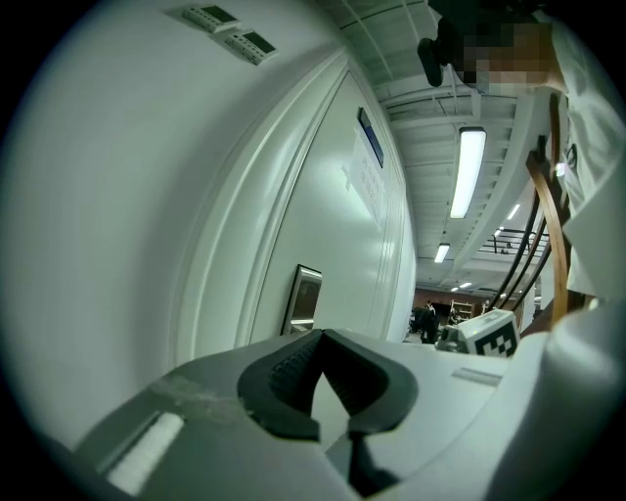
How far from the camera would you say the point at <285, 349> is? 0.068 metres
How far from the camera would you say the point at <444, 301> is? 3.681 metres
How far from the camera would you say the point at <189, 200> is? 0.126 metres
